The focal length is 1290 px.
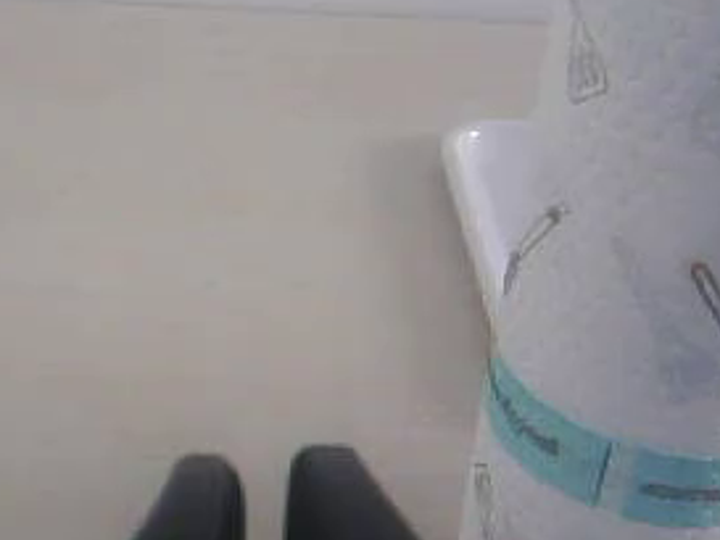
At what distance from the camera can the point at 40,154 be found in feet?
1.725

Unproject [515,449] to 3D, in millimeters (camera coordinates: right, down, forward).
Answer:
(37, 42, 312)

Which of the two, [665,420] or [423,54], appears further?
[423,54]

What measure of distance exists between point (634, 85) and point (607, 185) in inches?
0.88

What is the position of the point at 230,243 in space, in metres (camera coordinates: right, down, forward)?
(-0.049, -0.010, 0.486)

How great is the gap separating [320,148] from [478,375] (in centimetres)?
15.9

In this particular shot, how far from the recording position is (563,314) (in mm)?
288

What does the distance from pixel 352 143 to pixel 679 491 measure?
0.981 ft

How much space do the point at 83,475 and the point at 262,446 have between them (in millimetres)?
55

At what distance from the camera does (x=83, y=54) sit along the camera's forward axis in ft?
2.003

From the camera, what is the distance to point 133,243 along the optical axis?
1.569 ft

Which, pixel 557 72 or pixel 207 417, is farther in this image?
pixel 207 417

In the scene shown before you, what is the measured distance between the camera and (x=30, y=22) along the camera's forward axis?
0.633 meters

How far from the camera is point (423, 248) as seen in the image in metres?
0.498

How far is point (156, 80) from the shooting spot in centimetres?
59.5

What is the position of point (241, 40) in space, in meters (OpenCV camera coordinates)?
(-0.059, -0.114, 0.641)

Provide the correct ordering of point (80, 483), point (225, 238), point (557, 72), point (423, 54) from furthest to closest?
point (423, 54) > point (225, 238) > point (80, 483) > point (557, 72)

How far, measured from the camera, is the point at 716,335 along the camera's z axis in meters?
0.273

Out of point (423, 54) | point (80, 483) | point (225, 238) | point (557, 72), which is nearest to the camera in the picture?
point (557, 72)

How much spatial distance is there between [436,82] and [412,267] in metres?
0.165

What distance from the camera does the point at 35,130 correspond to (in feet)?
1.778

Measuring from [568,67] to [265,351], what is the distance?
193mm
